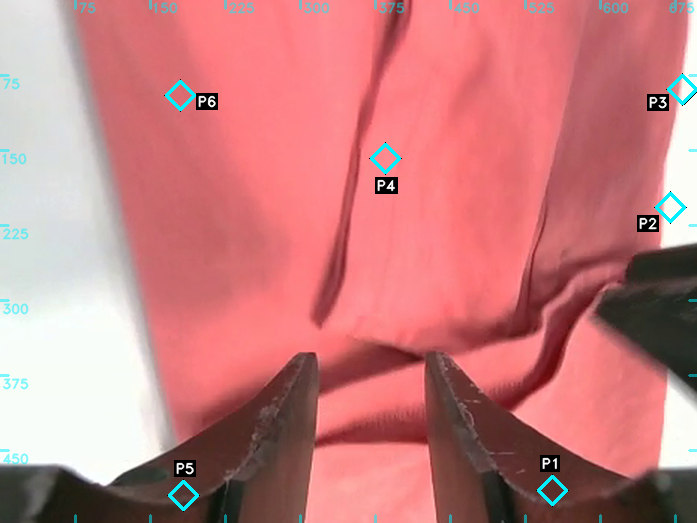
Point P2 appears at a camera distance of 30.7 cm.
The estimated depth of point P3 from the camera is 29.3 cm.
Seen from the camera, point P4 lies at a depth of 20.3 cm.
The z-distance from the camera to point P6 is 16.2 cm.
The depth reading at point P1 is 6.3 cm.
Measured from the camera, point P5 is 6.3 cm away.
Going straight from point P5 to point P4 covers 15.6 cm.
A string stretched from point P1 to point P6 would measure 13.9 cm.
